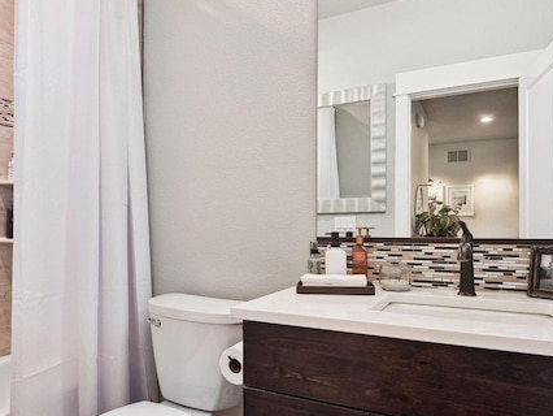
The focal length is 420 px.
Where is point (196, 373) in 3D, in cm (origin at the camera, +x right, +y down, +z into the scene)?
(-30, 63, 156)

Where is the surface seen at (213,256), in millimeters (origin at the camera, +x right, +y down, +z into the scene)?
(-284, 221, 1860)

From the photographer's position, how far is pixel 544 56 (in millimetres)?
1333

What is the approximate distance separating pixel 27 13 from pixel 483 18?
1603 millimetres

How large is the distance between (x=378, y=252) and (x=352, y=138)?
0.44 metres

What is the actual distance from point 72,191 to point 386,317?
4.35 feet

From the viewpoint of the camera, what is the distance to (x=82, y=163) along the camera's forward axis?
5.63 ft

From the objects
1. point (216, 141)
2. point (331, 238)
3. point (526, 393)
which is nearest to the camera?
point (526, 393)

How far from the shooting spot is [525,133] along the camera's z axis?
1348 mm

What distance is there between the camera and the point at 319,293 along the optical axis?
53.4 inches

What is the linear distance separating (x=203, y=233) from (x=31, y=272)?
694 millimetres

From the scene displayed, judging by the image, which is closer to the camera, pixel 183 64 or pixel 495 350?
pixel 495 350

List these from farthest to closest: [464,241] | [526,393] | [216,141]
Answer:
[216,141], [464,241], [526,393]

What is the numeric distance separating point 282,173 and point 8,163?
59.3 inches

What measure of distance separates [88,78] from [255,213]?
90cm

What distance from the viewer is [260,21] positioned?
1.78m

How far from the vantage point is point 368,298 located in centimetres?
131

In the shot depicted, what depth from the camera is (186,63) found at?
1.97 meters

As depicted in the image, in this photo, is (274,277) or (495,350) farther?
(274,277)

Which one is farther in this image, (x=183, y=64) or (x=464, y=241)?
(x=183, y=64)

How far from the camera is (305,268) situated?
1.66m

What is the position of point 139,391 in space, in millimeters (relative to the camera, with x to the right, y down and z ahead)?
(-636, 853, 1894)

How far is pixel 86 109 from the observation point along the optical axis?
5.69 feet
